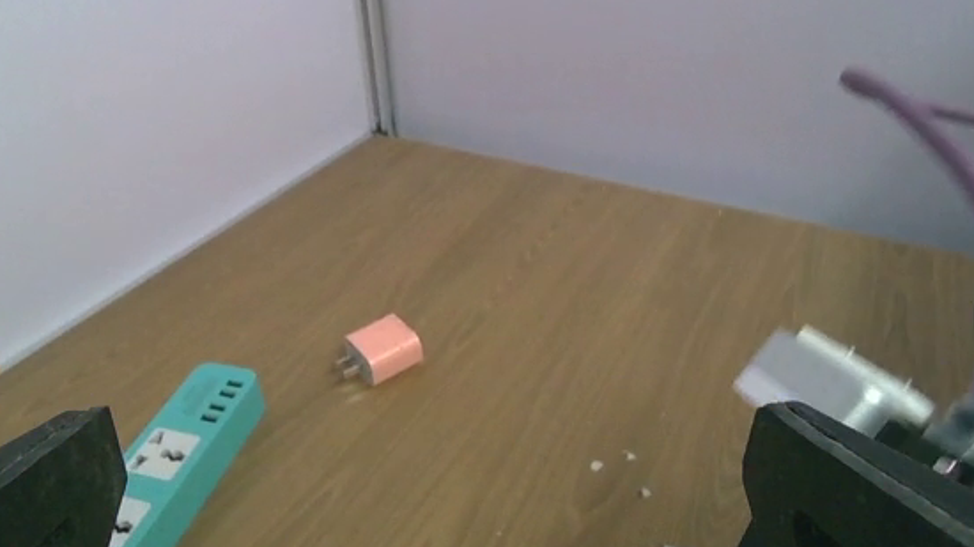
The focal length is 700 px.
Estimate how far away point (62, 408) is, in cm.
50.2
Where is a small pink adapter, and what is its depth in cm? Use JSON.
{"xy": [381, 349], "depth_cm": 49.3}
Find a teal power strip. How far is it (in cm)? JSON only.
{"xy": [188, 446], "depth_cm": 42.3}
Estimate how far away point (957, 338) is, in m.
0.493
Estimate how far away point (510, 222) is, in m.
0.679
